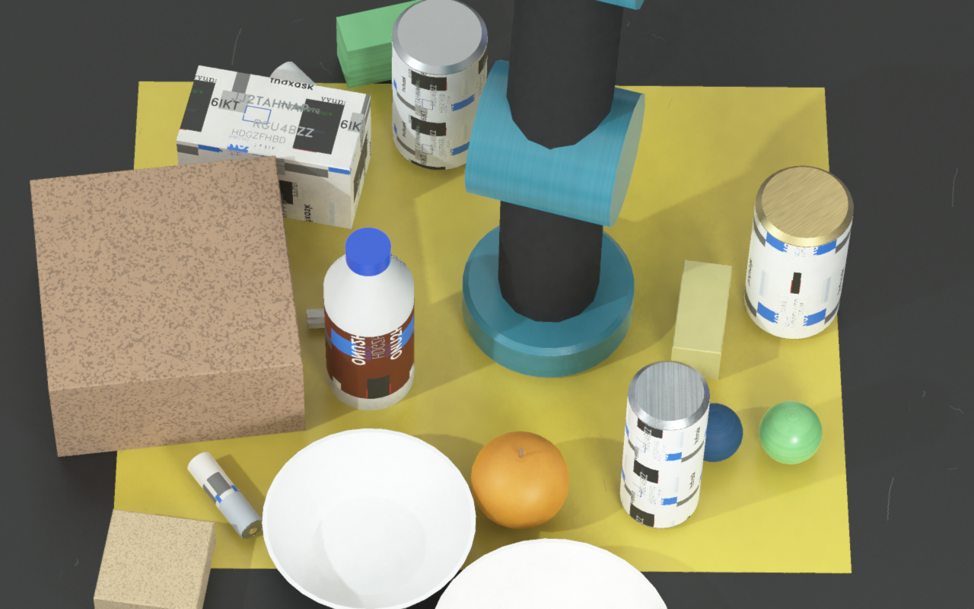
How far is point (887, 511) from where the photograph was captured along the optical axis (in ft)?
9.040

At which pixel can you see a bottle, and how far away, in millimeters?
[369, 323], 2703 millimeters

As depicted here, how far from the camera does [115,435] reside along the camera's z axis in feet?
9.040

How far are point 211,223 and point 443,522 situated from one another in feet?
0.847

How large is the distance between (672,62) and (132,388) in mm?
501

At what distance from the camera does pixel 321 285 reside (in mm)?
2848

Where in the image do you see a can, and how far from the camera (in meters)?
(797, 252), 2.736 meters

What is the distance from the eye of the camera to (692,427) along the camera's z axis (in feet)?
8.666

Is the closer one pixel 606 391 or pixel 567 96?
pixel 567 96

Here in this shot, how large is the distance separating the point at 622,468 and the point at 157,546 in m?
0.312

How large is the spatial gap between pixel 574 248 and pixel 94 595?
0.390 metres

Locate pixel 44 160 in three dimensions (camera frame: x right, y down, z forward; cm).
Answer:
(-31.3, -10.2, 290.4)

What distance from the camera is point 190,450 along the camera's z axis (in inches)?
109.19

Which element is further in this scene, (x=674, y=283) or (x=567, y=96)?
(x=674, y=283)

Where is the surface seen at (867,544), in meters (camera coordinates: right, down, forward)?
(0.255, 0.160, 2.741)

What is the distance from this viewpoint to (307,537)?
2.730 meters

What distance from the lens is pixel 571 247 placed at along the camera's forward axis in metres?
2.721

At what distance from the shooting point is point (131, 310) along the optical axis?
2733 millimetres
